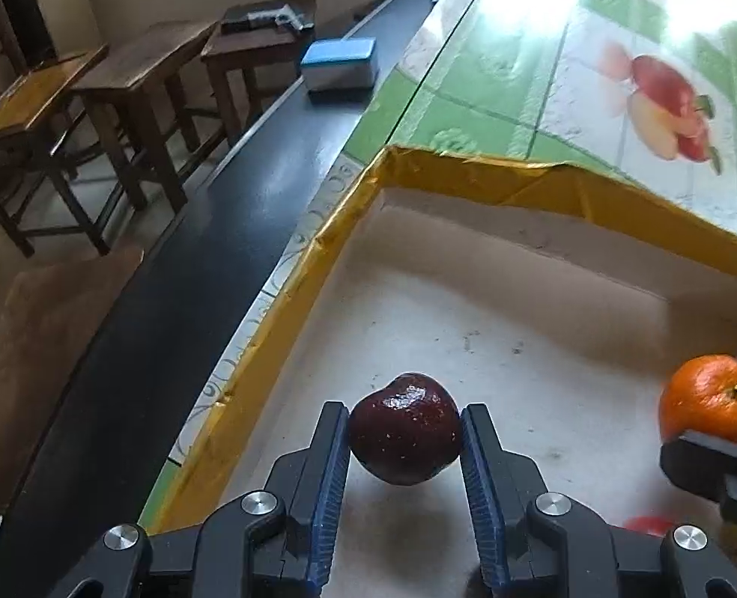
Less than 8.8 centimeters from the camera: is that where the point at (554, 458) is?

nope

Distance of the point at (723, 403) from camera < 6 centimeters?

nope

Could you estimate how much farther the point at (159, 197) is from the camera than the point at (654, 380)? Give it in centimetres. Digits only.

116.1

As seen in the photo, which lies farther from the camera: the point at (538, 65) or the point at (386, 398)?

point at (538, 65)

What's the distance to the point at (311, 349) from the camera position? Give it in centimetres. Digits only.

15.1

